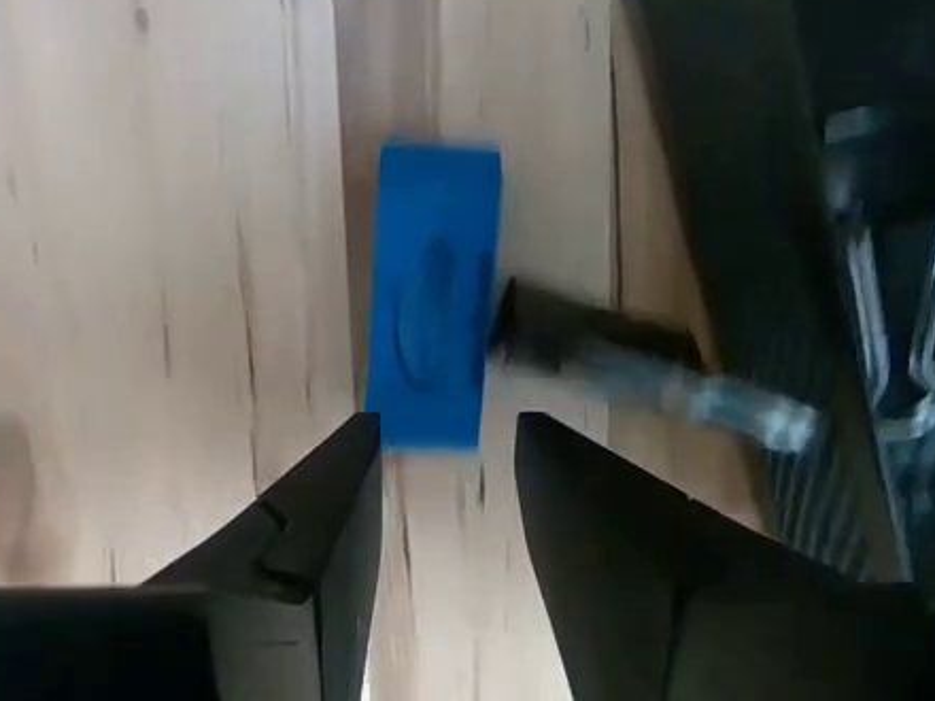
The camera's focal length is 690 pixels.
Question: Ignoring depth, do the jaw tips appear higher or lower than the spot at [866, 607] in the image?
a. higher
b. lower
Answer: a.

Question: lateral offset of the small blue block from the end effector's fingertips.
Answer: Left by 0.4 centimeters

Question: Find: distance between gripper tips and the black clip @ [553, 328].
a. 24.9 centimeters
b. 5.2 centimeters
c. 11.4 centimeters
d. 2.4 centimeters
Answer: d.

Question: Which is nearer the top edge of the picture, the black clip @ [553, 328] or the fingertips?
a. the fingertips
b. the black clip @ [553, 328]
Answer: b.

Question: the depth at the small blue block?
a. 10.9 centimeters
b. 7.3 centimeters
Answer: a.

